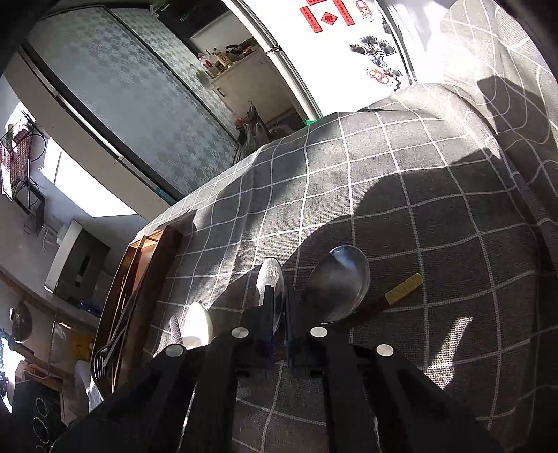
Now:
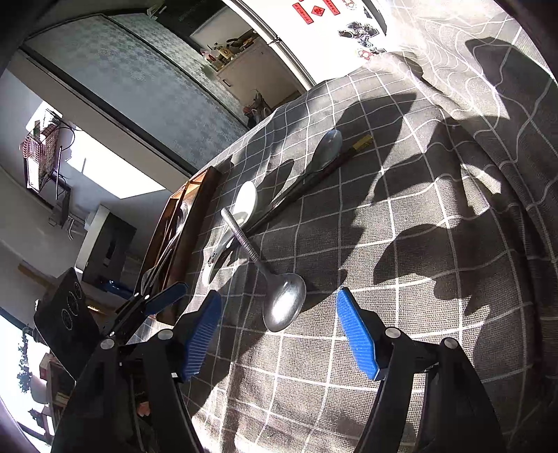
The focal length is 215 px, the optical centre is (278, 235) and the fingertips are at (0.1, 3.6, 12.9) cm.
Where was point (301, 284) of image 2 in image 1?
out of view
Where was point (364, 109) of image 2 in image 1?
[407, 192]
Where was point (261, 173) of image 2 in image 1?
[226, 270]
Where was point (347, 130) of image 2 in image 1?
[375, 234]
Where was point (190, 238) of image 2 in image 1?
[142, 323]
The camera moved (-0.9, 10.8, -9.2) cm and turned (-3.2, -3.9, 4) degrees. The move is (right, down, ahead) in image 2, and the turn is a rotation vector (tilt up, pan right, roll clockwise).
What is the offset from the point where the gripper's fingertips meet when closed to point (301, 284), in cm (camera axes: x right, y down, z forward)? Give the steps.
Match in image 1: out of view, so can't triangulate
Estimated depth ~ 15.2 cm
Right of the camera ~ 1.7 cm
Down from the camera ~ 3.6 cm
Offset = (right, down, depth) - fingertips = (1.7, 3.6, 15.2) - (0.1, 3.6, 12.9) = (1.6, 0.0, 2.3) cm
If I closed now, would that point be between the fingertips? no
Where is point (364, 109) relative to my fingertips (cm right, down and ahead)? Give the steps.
Match in image 1: (407, 192)
Lens distortion: too large to triangulate
Estimated depth ~ 21.1 cm
Right of the camera ~ 10.4 cm
Down from the camera ~ -15.1 cm
Offset = (right, down, depth) - fingertips = (10.4, -15.1, 21.1) - (0.1, 3.6, 12.9) = (10.3, -18.7, 8.2) cm
If I closed now, would that point be between the fingertips? no
